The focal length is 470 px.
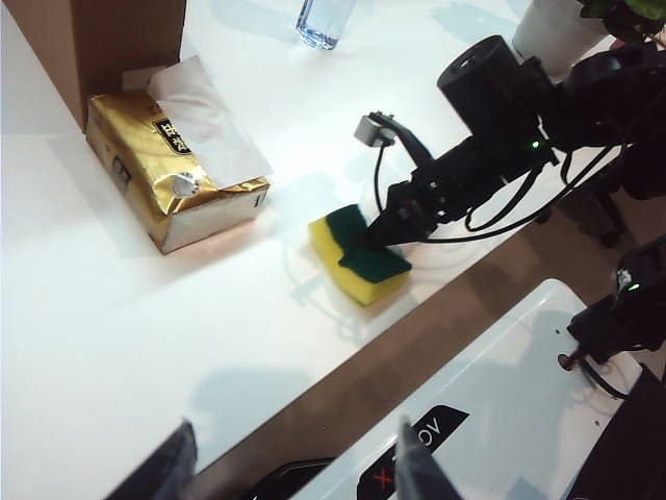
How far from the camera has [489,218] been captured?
2.020ft

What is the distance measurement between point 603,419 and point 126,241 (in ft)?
1.692

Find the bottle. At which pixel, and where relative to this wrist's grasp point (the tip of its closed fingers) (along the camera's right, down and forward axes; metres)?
[323, 22], offset (-0.016, -0.341, 0.533)

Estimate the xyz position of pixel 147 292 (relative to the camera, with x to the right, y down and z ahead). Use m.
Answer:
(-0.160, 0.034, 0.391)

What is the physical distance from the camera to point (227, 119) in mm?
444

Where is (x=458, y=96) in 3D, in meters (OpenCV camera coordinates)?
(0.094, -0.125, 0.381)

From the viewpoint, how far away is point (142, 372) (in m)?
0.358

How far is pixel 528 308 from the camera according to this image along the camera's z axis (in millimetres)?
563

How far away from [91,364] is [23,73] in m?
0.297

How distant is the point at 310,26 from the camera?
638 mm

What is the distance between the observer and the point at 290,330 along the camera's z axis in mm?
423

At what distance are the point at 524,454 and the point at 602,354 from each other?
0.559 feet

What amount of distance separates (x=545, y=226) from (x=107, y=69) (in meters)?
1.917

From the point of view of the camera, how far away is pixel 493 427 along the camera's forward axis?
455 millimetres

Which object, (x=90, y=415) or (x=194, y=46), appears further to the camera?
(x=194, y=46)

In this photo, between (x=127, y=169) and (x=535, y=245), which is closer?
(x=127, y=169)

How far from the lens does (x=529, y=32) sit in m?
0.868

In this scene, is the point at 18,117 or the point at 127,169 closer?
the point at 127,169
